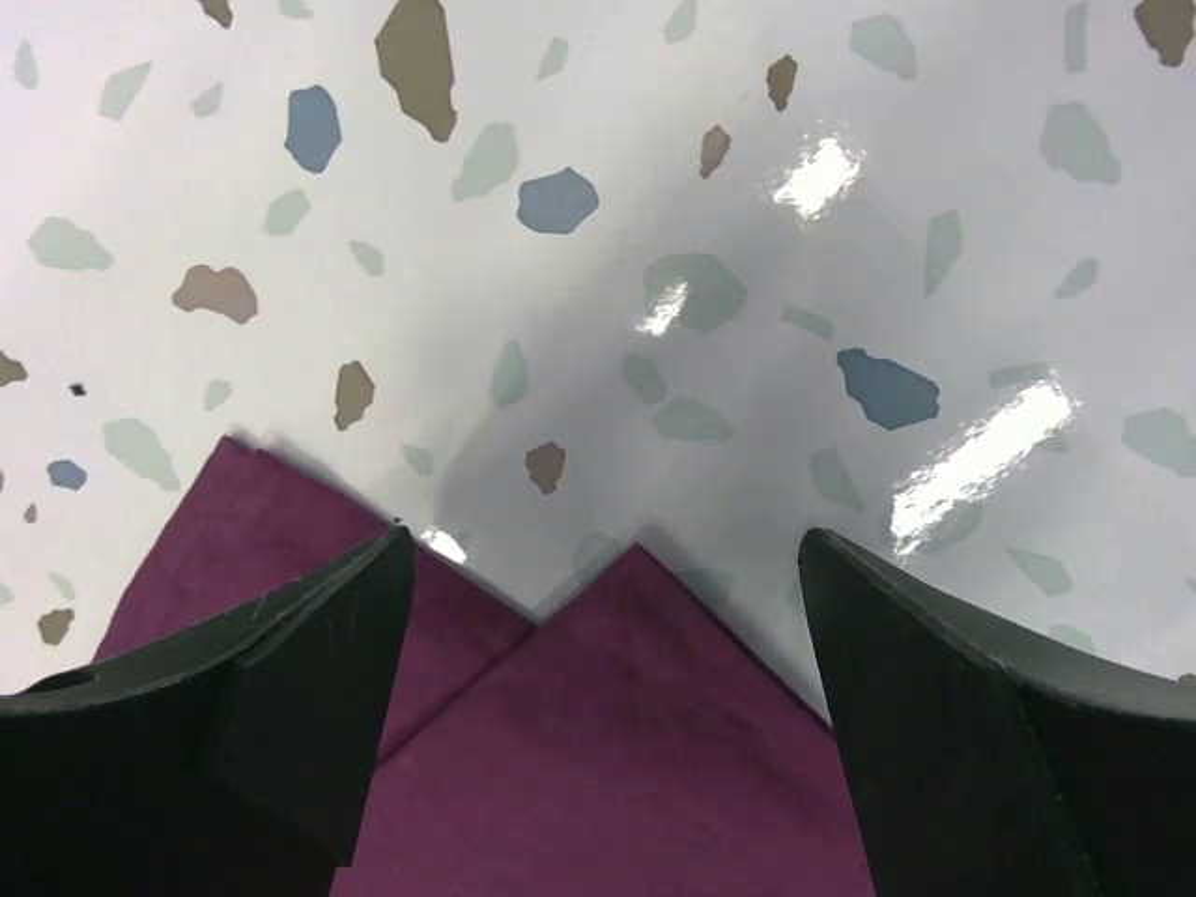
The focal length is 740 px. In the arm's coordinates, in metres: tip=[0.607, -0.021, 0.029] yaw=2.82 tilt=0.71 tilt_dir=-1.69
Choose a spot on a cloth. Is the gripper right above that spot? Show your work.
Cloth: at (628, 757)
Where the gripper would land: (612, 537)
Offset right in the picture ≈ 0.003 m
Offset up in the picture ≈ -0.054 m
Picture right, in the arm's axes = (cos(yaw), sin(yaw)) = (cos(2.82), sin(2.82)) = (-0.949, 0.316)
Picture up, in the arm's axes = (-sin(yaw), cos(yaw)) = (-0.316, -0.949)
Move = offset right × picture right + offset up × picture up = 0.003 × (-0.949, 0.316) + (-0.054) × (-0.316, -0.949) = (0.014, 0.052) m
Target = tip + move = (0.607, -0.021) + (0.014, 0.052) = (0.621, 0.031) m
Length of the move = √(0.014² + 0.052²) = 0.054 m
Lined up (within 0.02 m)? 0.054 ≥ 0.02, so no
